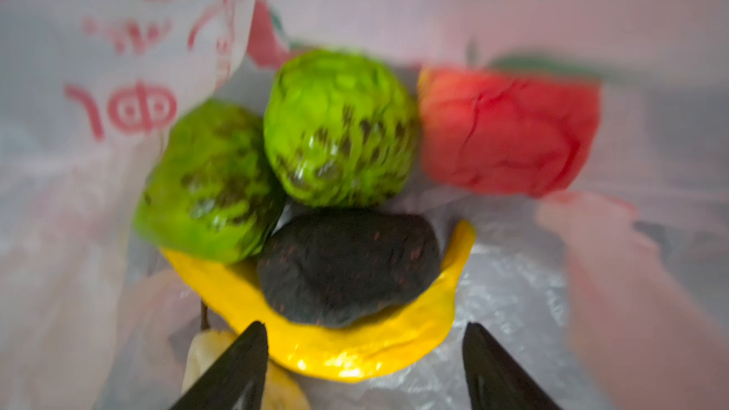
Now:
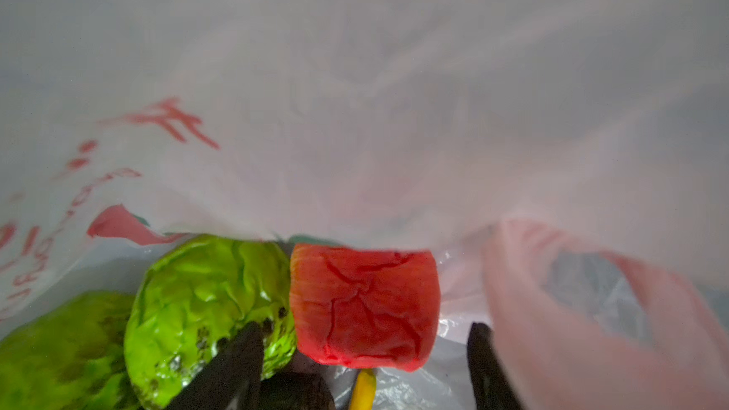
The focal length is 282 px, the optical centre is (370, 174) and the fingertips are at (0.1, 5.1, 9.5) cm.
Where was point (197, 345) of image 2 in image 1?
[342, 121]
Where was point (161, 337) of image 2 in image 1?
[307, 110]
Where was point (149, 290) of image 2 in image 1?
[287, 78]
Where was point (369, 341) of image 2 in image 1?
[513, 148]
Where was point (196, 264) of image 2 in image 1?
[333, 59]
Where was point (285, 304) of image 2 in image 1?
[414, 115]
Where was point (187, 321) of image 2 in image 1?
[332, 99]
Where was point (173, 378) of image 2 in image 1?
[318, 149]
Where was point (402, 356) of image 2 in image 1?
[550, 163]
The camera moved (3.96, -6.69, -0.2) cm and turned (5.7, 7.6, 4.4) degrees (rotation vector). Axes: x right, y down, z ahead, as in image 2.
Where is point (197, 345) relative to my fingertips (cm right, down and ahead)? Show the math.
In image 1: (342, 121)
Lens distortion: small
With the camera's turn undone = (342, 121) rotated by (-5.7, -7.6, -4.4) degrees = (301, 152)
Disparity in y = 152 − 345 = -193 px
Pixels from centre = 152 − 174 = -22 px
Depth = (focal length × move down − pixels from centre × move ahead) ÷ disparity = (282 × (-6.69) − (-22) × (-0.2)) ÷ (-193) = (-1886.58 − 4.4) ÷ (-193) = -1890.98 ÷ (-193) = 9.8 cm
Right of the camera ≈ -6.0 cm
Down from the camera ≈ 5.5 cm
Offset = (right, down, depth) − fingertips = (-6.0, 5.5, 9.8) − (0.1, 5.1, 9.5) = (-6.1, 0.4, 0.3) cm
Would closing now pinch that exact spot? no
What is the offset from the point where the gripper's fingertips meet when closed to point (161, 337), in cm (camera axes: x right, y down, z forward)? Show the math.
In image 1: (307, 110)
Lens distortion: small
With the camera's turn undone = (307, 110) rotated by (-5.7, -7.6, -4.4) degrees = (264, 144)
Disparity in y = 144 − 337 = -193 px
Pixels from centre = 144 − 174 = -30 px
Depth = (focal length × move down − pixels from centre × move ahead) ÷ disparity = (282 × (-6.69) − (-30) × (-0.2)) ÷ (-193) = (-1886.58 − 6) ÷ (-193) = -1892.58 ÷ (-193) = 9.8 cm
Right of the camera ≈ -7.3 cm
Down from the camera ≈ 5.3 cm
Offset = (right, down, depth) − fingertips = (-7.3, 5.3, 9.8) − (0.1, 5.1, 9.5) = (-7.4, 0.2, 0.3) cm
Would closing now pinch that exact spot? no
